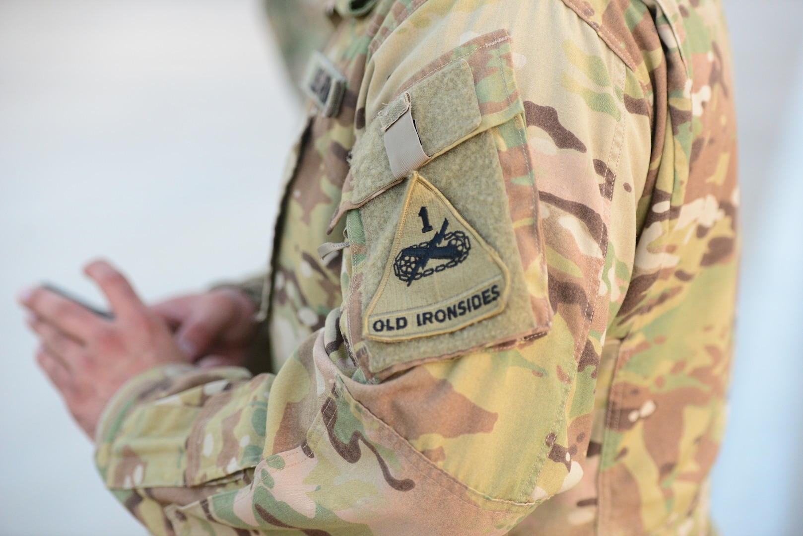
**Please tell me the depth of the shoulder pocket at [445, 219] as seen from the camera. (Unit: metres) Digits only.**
0.487

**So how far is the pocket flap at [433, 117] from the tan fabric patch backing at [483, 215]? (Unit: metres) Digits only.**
0.068

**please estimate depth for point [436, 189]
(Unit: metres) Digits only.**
0.493

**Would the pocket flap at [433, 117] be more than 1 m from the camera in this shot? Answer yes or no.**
No.

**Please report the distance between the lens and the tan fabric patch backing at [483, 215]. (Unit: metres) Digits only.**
0.477

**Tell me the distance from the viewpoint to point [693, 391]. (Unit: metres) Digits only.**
0.674

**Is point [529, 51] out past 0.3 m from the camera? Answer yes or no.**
Yes.

